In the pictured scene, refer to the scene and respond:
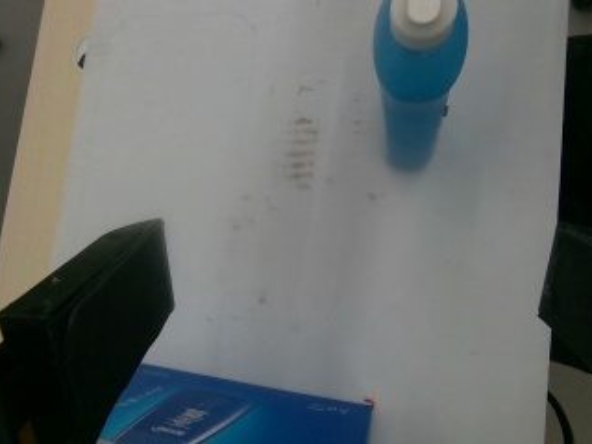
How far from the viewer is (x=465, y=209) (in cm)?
35.7

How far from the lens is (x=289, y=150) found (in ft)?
1.318

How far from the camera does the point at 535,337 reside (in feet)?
1.088

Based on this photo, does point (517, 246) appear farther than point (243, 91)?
No

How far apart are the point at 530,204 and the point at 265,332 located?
26.8cm

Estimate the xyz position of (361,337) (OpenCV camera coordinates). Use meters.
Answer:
(0.060, 0.106, 0.364)

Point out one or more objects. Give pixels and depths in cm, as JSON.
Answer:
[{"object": "bottle", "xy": [417, 74], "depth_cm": 21.5}]

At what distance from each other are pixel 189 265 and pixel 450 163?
0.895 feet

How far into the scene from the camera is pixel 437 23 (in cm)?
18.8

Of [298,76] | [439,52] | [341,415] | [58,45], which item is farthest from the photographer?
[58,45]

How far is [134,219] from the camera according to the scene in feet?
1.423

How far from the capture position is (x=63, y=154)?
1.570 feet

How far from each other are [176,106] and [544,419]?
1.501 ft

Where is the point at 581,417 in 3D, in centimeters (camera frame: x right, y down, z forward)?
(63.8, 43.6, 85.9)

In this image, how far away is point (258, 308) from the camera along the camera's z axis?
1.279ft

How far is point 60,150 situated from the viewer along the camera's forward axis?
481 mm

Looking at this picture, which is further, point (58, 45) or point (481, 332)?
point (58, 45)

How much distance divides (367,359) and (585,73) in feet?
1.372
